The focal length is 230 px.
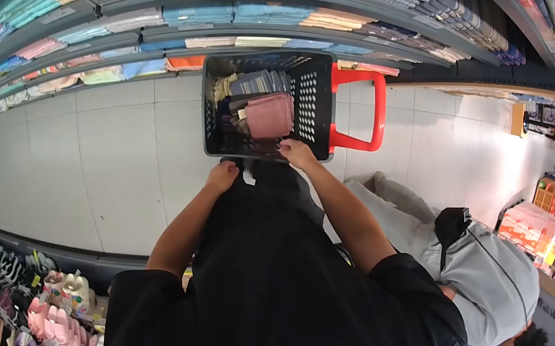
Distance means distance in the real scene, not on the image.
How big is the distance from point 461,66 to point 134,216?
7.117 ft

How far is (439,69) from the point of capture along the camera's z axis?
2.878 feet

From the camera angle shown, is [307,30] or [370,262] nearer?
[370,262]

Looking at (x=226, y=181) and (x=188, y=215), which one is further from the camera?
(x=226, y=181)

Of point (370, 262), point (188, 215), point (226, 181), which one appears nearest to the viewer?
point (370, 262)

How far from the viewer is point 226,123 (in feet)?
3.646

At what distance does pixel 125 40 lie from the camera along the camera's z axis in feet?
1.661

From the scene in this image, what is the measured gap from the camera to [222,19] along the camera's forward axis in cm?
51.7

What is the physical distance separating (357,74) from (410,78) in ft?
2.596

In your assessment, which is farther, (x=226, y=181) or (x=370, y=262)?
(x=226, y=181)

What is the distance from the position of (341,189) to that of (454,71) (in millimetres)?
913

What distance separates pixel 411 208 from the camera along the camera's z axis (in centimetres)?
121.3

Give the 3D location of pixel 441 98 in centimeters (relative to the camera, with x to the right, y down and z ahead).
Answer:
(163.2, -71.6, 180.3)

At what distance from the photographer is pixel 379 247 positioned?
345 mm

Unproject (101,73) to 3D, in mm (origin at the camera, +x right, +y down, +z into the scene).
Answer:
(-943, -516, 891)

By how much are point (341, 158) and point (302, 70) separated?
32.55 inches

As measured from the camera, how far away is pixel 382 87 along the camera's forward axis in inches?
21.23

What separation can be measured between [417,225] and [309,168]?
699mm

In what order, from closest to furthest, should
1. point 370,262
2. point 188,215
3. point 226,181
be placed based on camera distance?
point 370,262 → point 188,215 → point 226,181

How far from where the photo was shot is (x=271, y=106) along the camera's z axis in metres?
0.977

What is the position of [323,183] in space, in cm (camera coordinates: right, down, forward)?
(10.5, 2.5, 52.1)

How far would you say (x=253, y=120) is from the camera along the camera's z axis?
40.18 inches

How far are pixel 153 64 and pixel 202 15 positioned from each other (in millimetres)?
645
